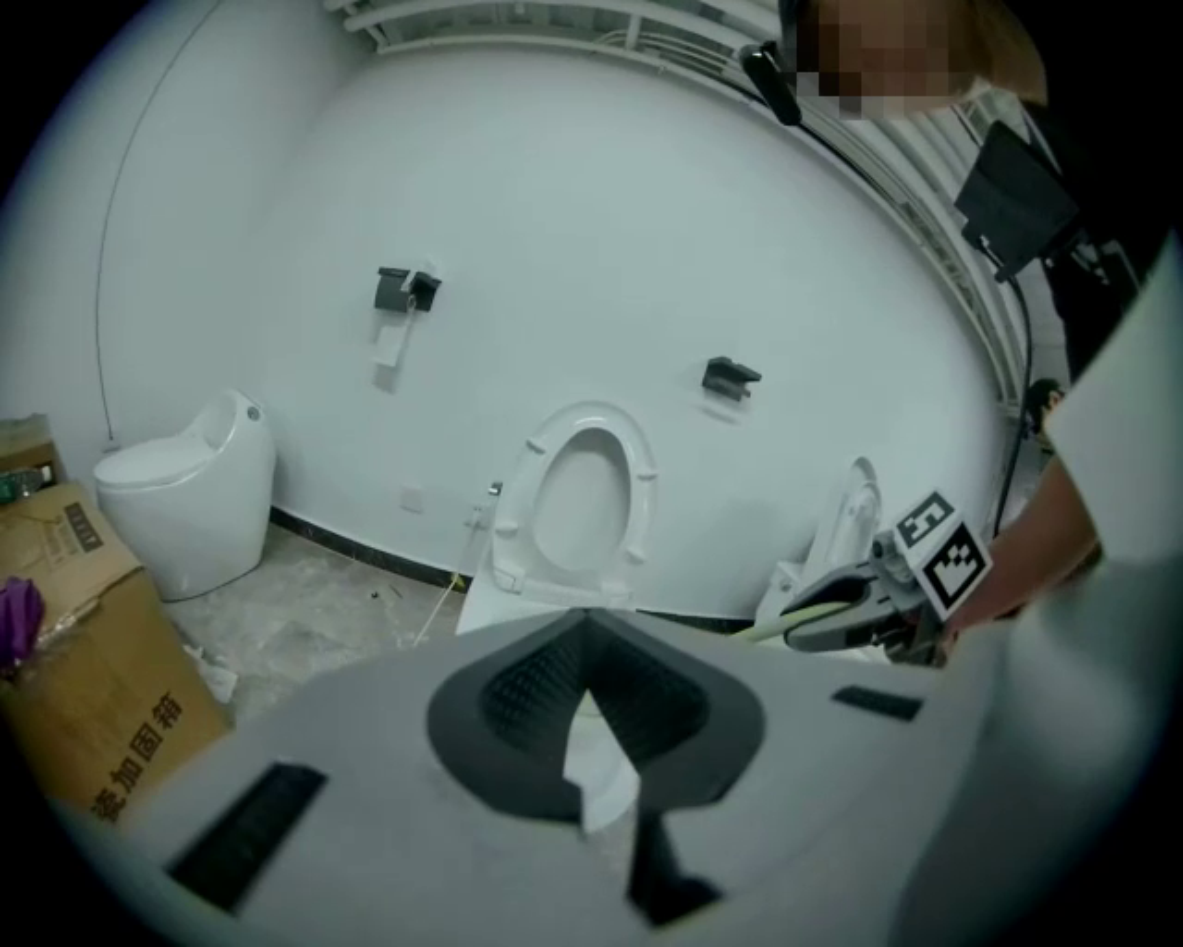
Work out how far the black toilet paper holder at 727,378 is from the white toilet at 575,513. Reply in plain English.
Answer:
Just about 70.8 centimeters.
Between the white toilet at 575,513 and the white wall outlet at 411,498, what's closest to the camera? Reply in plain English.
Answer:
The nearer one is the white toilet.
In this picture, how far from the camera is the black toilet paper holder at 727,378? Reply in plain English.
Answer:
88.7 centimeters or so.
